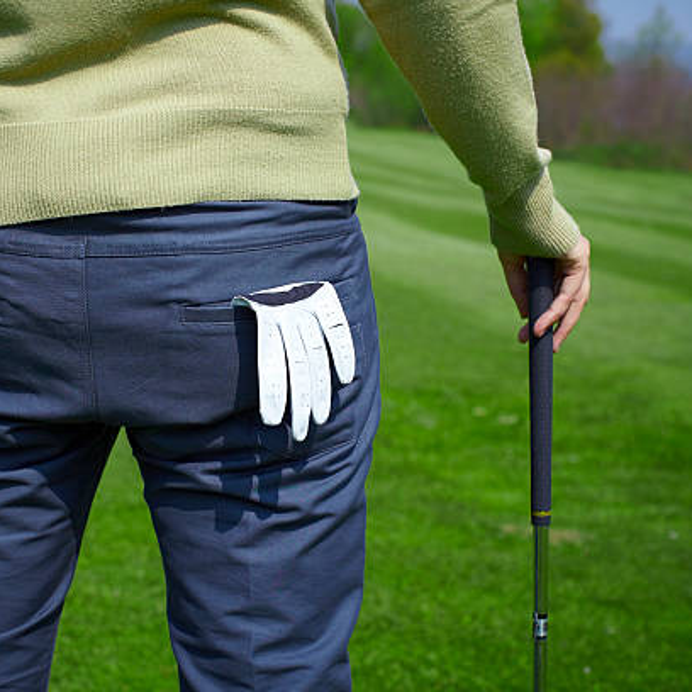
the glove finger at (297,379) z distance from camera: 126.1 centimetres
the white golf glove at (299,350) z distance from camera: 126.5 centimetres
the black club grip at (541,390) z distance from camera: 161.1 centimetres
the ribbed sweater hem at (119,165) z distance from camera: 121.9 centimetres
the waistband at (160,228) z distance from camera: 122.7 centimetres
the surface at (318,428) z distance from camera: 129.4 centimetres
